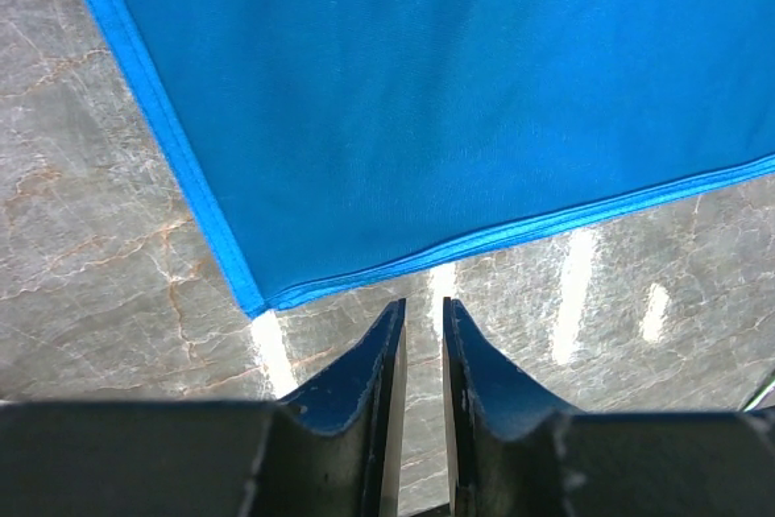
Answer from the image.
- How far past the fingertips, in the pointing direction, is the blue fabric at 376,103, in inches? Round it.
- 3 in
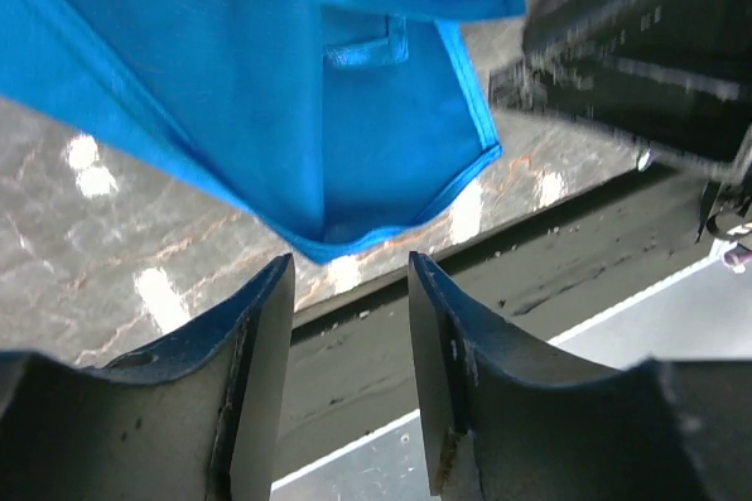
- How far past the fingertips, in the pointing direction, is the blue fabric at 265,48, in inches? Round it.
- 3 in
